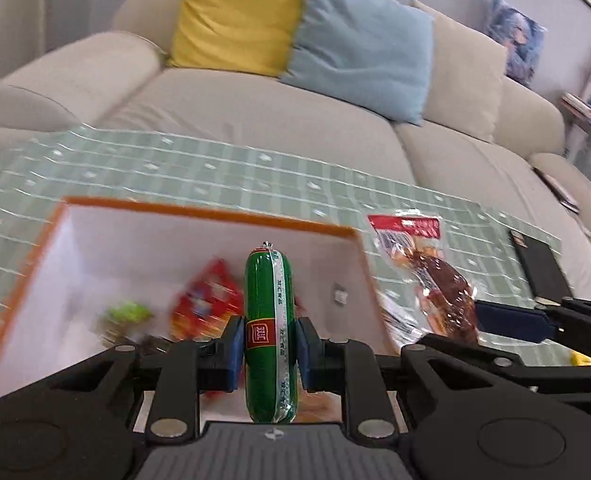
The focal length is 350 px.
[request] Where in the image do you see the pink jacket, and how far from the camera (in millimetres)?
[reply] I can't find the pink jacket in this picture.
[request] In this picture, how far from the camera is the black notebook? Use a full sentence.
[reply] The black notebook sits 612 millimetres from the camera.
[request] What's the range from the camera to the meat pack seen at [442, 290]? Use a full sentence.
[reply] As far as I can tell, the meat pack seen at [442, 290] is 187 millimetres from the camera.
